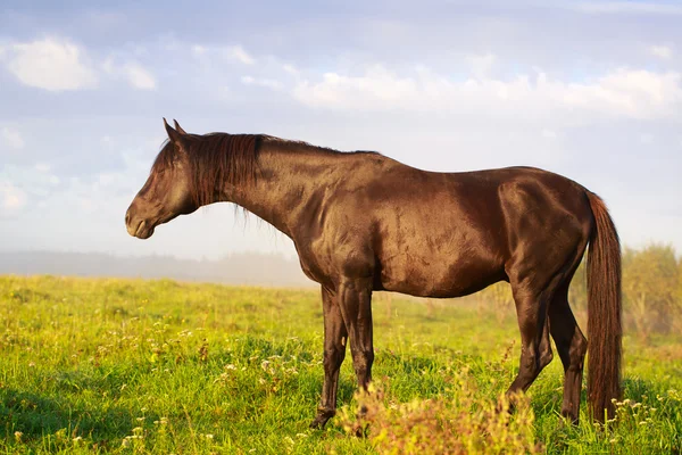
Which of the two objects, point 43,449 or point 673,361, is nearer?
point 43,449

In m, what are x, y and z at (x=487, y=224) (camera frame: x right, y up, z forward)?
(1.34, 0.03, 5.91)

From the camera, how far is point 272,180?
654cm

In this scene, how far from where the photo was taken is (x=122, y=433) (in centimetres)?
589

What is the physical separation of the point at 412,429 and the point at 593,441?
2190 mm

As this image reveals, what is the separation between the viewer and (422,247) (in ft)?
19.5

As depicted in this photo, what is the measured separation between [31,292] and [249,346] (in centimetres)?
1162

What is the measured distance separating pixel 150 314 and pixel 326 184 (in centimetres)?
1154

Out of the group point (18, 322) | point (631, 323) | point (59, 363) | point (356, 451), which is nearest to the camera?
point (356, 451)

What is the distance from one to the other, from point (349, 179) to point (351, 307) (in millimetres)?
1258

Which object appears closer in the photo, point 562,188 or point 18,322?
point 562,188

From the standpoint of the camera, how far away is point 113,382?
7.61 m

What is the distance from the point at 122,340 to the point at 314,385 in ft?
11.3

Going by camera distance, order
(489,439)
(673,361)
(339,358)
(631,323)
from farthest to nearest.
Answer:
(631,323), (673,361), (339,358), (489,439)

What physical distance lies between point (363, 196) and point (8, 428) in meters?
3.79

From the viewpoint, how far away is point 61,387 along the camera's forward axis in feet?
24.5

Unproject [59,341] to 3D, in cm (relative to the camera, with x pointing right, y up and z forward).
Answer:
(-442, -179, 1016)

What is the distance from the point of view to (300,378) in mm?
7230

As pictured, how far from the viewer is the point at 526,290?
5914 mm

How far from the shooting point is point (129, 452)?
17.7 feet

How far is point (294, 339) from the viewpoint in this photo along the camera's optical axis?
352 inches

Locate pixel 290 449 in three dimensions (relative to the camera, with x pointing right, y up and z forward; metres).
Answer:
(-0.41, -1.81, 5.27)

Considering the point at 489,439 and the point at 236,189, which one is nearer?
the point at 489,439
